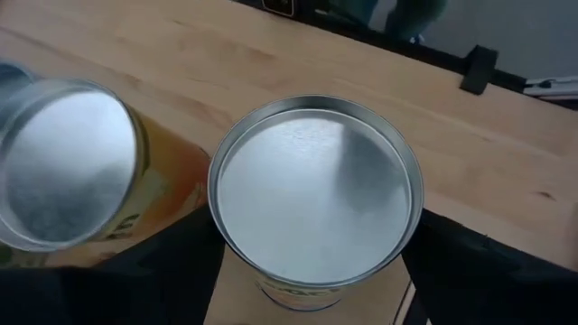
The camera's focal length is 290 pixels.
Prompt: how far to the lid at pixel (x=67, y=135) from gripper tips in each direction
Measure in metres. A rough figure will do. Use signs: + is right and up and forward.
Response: (-0.11, 0.02, 0.02)

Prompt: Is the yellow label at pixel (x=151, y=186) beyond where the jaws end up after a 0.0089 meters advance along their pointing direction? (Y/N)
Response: Y

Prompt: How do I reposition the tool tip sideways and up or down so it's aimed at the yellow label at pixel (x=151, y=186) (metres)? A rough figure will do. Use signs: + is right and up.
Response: (-0.07, 0.00)

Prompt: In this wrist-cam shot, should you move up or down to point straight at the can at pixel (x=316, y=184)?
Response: up

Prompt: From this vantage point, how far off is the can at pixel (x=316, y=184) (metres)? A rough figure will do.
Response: 0.10

